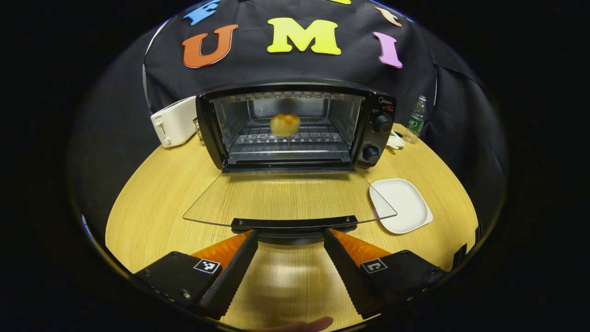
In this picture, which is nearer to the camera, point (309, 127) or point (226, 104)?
point (226, 104)

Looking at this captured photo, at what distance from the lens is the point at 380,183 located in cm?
25.4

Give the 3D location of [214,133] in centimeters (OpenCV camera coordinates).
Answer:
(-13.5, -6.8, 22.1)

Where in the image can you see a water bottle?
(416, 119)

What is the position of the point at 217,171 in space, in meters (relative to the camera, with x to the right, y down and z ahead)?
(-0.168, 0.007, 0.297)

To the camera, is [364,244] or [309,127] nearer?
[364,244]

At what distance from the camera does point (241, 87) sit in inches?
6.63

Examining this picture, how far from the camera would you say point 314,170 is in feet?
0.907

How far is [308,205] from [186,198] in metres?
0.238

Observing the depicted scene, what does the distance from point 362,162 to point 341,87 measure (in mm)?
161

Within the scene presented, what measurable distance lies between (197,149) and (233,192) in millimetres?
238

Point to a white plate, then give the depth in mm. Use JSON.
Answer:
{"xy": [401, 205], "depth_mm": 212}

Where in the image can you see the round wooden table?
(152, 198)

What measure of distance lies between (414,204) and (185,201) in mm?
453

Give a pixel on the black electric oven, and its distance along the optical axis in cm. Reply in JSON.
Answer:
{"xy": [312, 152], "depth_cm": 27.0}

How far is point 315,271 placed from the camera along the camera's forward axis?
0.144 meters

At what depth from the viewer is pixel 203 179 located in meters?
0.277

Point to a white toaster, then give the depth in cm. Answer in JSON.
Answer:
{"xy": [175, 120], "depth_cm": 32.2}

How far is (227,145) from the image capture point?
26.0 centimetres

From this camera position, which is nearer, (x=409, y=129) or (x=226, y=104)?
(x=226, y=104)

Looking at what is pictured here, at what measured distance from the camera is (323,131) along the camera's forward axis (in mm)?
341

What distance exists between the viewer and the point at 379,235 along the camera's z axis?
17.5 cm
